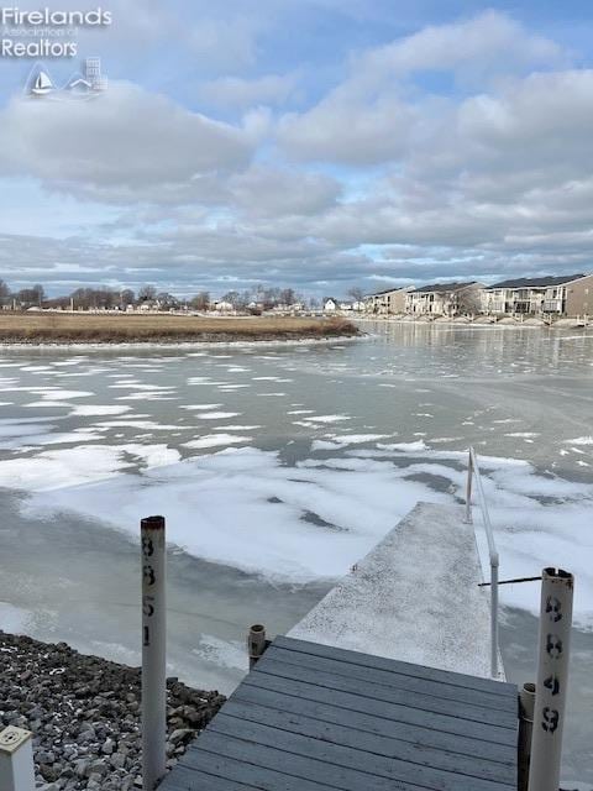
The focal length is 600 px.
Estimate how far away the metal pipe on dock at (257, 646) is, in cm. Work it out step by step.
Opposite edges: (253, 624), (252, 667)
True size ≈ 21.6 cm
Size in pixels = √((253 - 252)² + (667 - 624)²) = 43 px
Depth = focal length × true size / size in pixels = 600 × 21.6 / 43 = 301.4 cm
